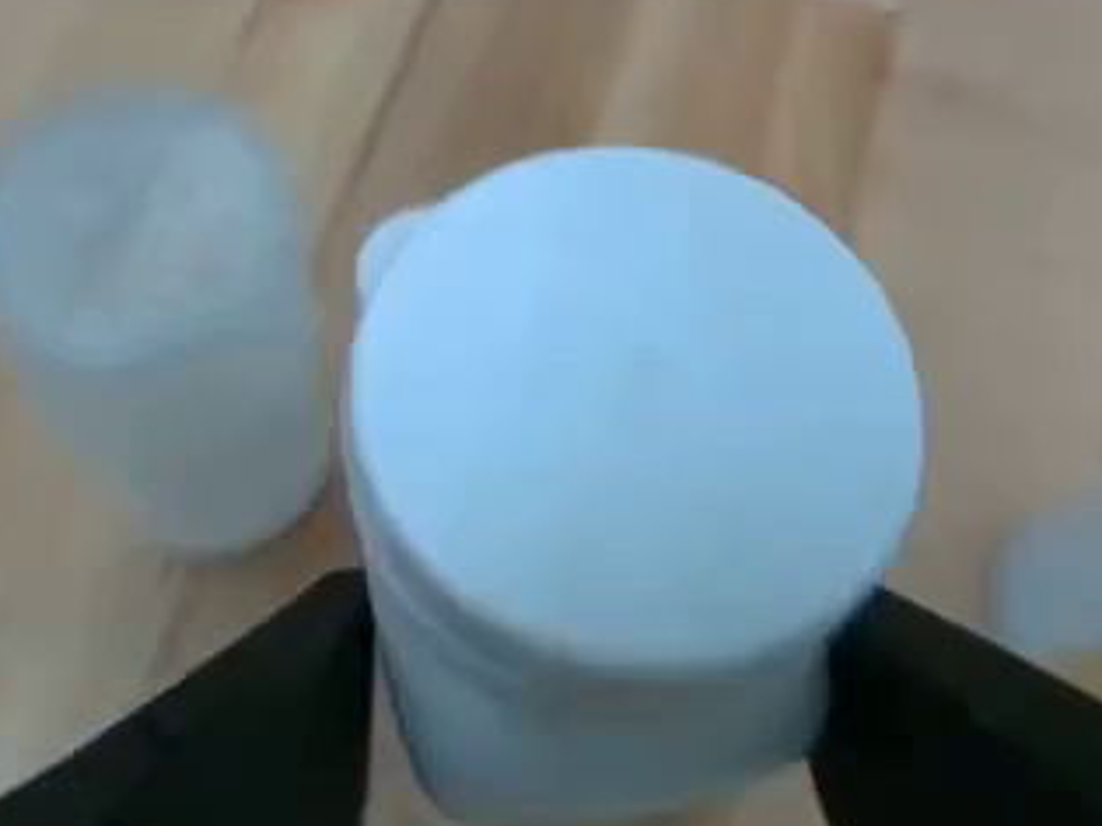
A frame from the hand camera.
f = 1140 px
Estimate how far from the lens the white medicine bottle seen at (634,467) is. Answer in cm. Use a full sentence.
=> The white medicine bottle seen at (634,467) is at a depth of 7.9 centimetres.
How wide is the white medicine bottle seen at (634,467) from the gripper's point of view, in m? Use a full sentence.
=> A gripper closing on the white medicine bottle seen at (634,467) needs an opening of about 0.041 metres.
